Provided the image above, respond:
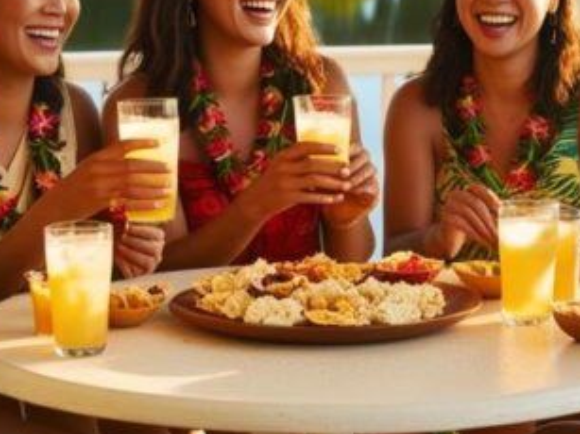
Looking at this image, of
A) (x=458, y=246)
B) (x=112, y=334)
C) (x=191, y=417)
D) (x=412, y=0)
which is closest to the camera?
(x=191, y=417)

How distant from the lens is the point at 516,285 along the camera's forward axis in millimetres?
2384

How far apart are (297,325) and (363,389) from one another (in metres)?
0.28

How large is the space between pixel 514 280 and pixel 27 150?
1111 millimetres

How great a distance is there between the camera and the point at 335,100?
8.66 ft

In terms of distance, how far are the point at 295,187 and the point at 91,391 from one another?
726 mm

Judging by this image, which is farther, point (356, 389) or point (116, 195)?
point (116, 195)

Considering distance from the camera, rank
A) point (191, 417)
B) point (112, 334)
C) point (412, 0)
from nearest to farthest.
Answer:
1. point (191, 417)
2. point (112, 334)
3. point (412, 0)

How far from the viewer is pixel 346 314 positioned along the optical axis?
91.9 inches

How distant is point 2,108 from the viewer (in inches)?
123

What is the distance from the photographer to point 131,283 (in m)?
2.78

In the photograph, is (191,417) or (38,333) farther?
(38,333)

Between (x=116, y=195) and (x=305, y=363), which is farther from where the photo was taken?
(x=116, y=195)

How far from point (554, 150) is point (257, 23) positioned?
63 centimetres

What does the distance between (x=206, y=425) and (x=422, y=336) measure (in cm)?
45

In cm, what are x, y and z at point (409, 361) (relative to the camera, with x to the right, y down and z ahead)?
(15, 19, 222)

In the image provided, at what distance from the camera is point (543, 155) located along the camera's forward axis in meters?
3.30

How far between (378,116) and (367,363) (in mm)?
3323

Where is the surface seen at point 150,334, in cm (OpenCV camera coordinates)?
(-20, 17, 240)

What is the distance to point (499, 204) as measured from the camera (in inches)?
98.7

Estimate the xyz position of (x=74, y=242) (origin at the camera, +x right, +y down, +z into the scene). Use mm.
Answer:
(-281, 33, 2224)

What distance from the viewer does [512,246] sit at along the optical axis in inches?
93.1

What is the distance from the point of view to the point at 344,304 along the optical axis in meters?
2.35
